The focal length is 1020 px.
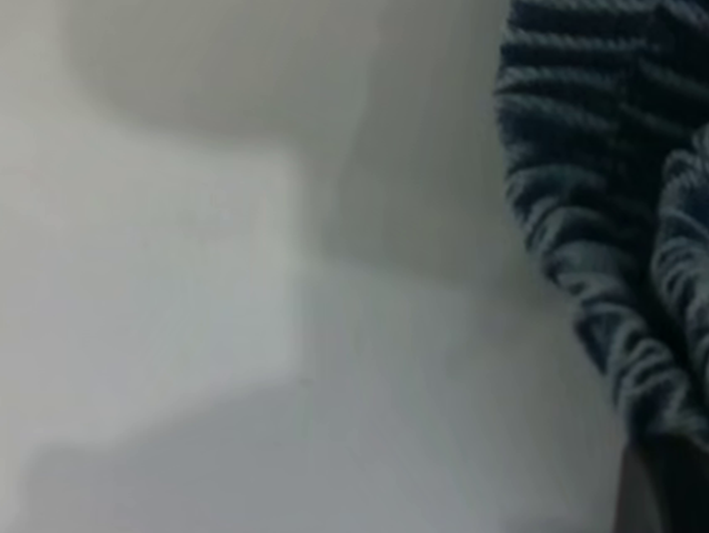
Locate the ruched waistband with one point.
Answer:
(673, 207)

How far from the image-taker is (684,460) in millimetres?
120

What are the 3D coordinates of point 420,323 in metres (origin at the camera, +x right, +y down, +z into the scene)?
(0.011, 0.010, 0.168)

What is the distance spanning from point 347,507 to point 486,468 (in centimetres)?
2.4

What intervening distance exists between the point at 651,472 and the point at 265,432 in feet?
0.233

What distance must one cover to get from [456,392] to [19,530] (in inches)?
2.98

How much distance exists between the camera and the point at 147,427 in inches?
6.59

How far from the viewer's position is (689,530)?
0.103 m

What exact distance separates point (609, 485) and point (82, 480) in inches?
3.46

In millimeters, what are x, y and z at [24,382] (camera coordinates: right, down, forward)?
(-53, 19, 165)

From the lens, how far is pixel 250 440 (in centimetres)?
16.9

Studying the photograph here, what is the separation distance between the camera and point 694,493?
0.111m

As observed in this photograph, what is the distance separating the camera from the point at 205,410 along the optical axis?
0.551 feet

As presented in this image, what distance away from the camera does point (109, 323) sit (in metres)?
0.165

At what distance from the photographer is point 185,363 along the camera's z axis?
16.7 centimetres
